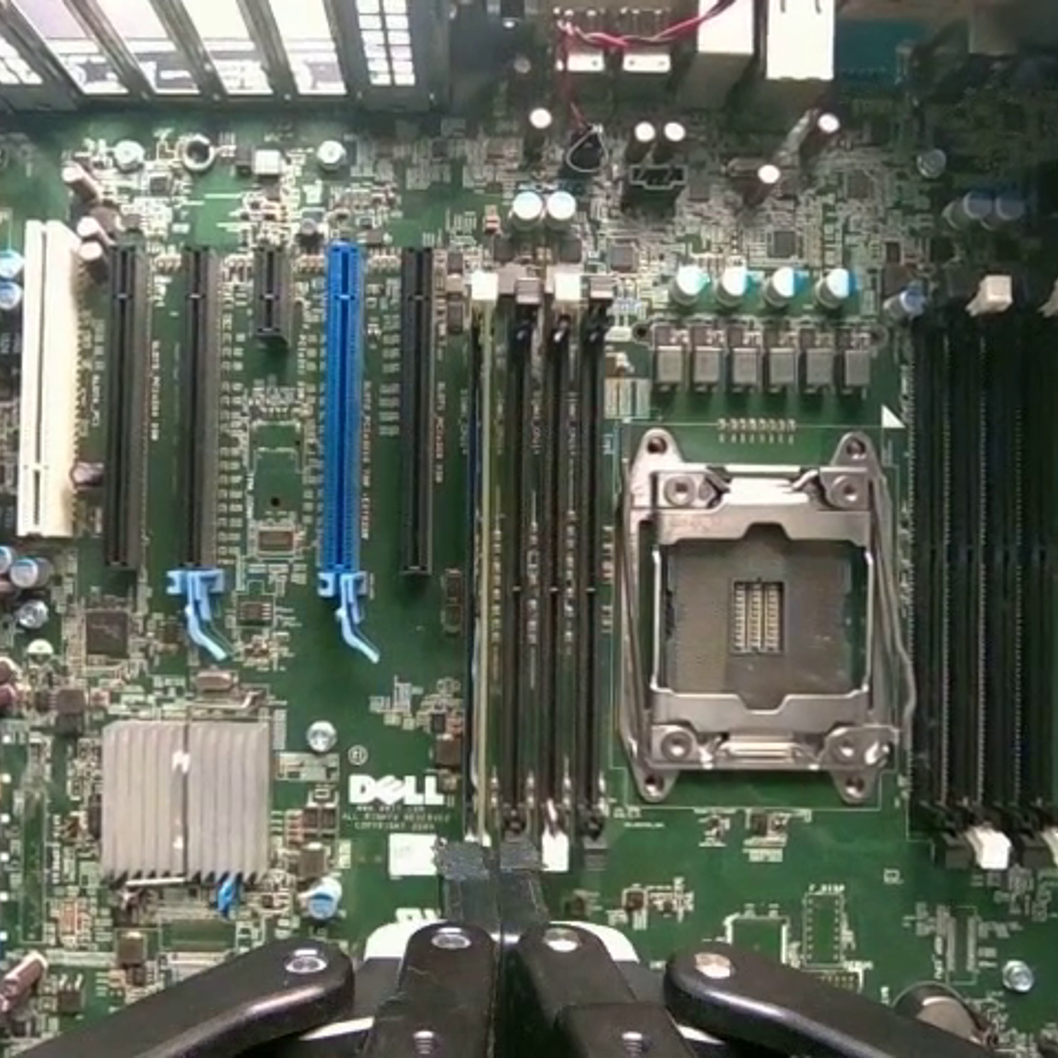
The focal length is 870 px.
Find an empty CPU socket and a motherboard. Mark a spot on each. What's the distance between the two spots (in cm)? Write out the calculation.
Empty CPU socket: at (761, 611), depth ~ 24.2 cm
Motherboard: at (296, 730), depth ~ 24.5 cm
Offset across the image ~ 13.5 cm
Depth offset = 24.5 - 24.2 = 0.3 cm
Total distance = sqrt(offset across the image**2 + depth offset**2) = sqrt(13.5**2 + 0.3**2) = 13.5 cm
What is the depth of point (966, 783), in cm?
23.7
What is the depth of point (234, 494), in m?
0.247
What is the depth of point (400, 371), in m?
0.243
